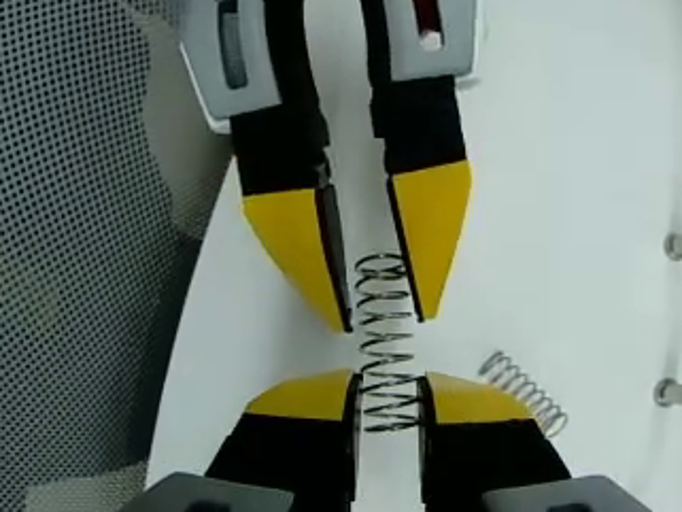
The distance between the lens and the surface at x=521, y=479 is 0.07 m.
Of the surface at x=292, y=79 and the surface at x=156, y=292, the more distant from the viewpoint is the surface at x=156, y=292.
Comparing the surface at x=96, y=43 and the surface at x=398, y=468, the more distant object is the surface at x=398, y=468.
The camera's distance to the surface at x=228, y=96 comes out to 0.11 m.
The camera's distance to the surface at x=321, y=385 comes out to 0.11 m.
A string stretched from the surface at x=321, y=385 to the surface at x=398, y=468 would measure 0.12 m.
